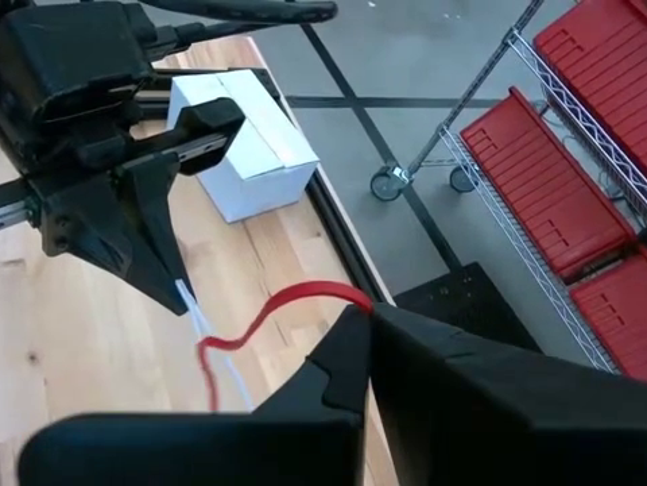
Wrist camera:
For point (584, 30) and point (410, 439), how much farther from the camera is the first, in metres? No need to be exact. Number only. 1.01
Point (436, 269) and point (316, 336): which one is nearer to the camera? point (316, 336)
Is point (31, 78) nearer to the camera than point (609, 193), or the other way round? point (31, 78)
I want to know how far point (635, 253) is from the camera. (Unit: metres) No need to be exact. Number only. 1.10
